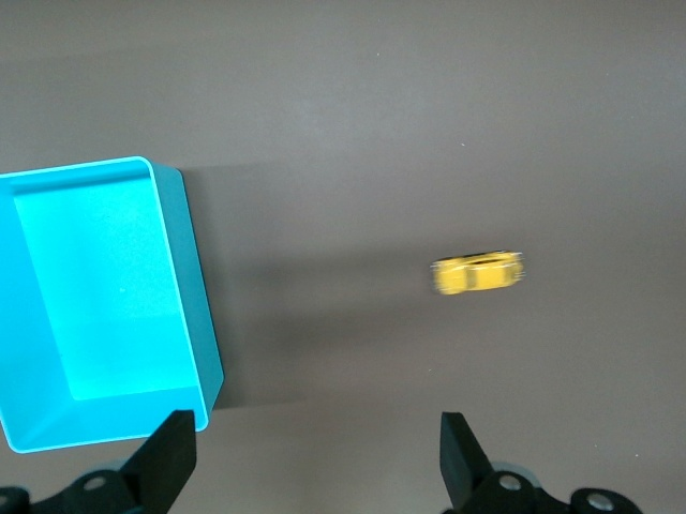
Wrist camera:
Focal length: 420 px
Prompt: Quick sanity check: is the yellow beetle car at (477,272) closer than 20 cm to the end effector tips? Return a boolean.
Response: false

